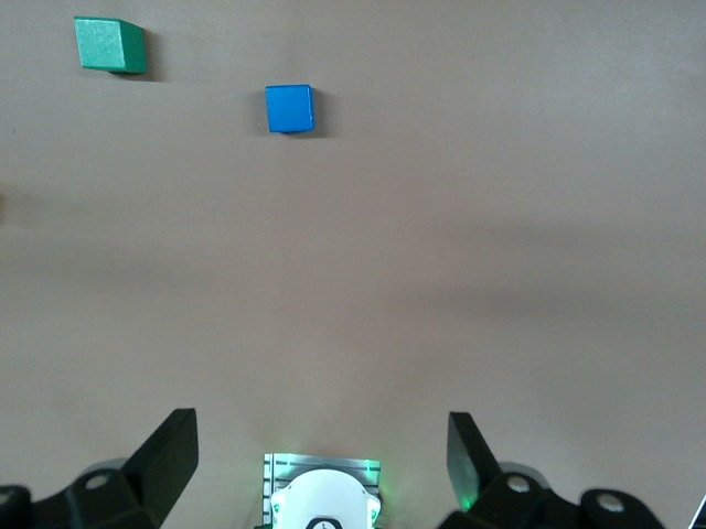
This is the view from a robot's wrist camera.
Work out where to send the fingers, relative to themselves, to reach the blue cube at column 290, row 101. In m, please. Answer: 0.059 meters left / 0.206 meters up / 0.338 meters forward
